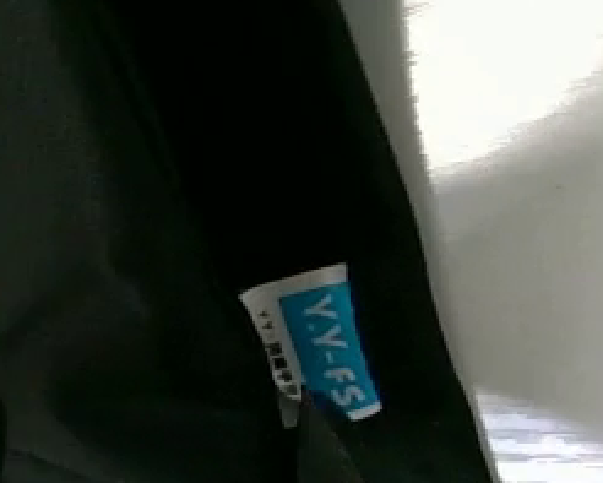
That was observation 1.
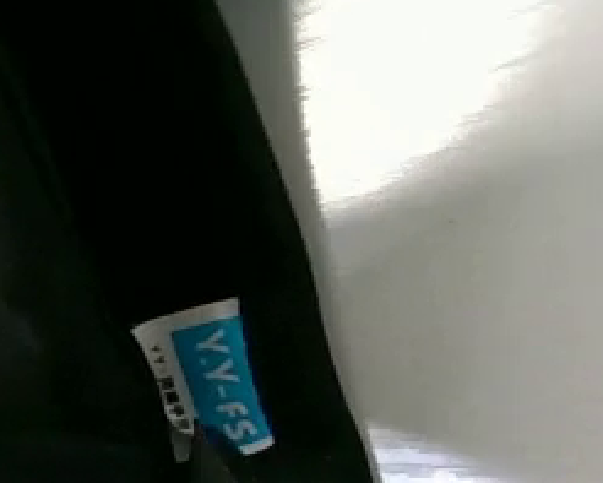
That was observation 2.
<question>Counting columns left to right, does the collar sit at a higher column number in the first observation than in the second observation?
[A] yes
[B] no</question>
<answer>[A] yes</answer>
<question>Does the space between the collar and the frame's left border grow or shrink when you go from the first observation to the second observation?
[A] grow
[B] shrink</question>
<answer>[B] shrink</answer>
